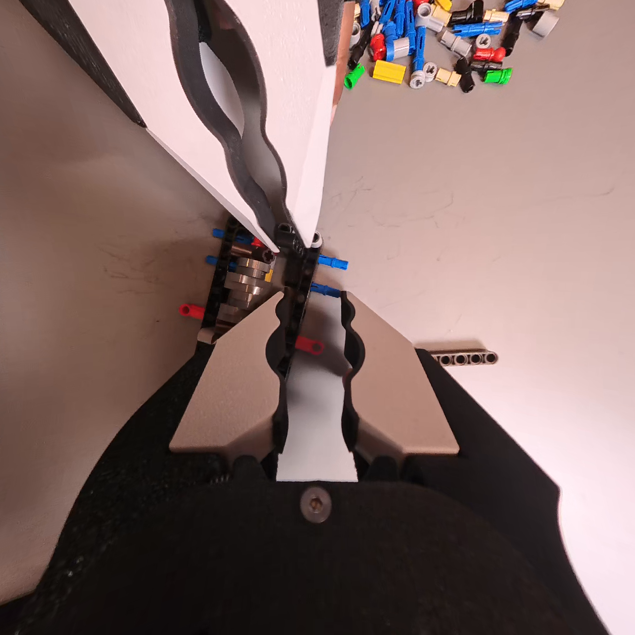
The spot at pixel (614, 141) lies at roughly 14cm from the camera.
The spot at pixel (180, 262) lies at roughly 16cm from the camera.
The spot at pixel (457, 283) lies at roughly 15cm from the camera.
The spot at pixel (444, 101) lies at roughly 15cm from the camera.
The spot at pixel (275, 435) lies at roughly 7cm from the camera.
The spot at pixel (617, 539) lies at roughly 15cm from the camera.
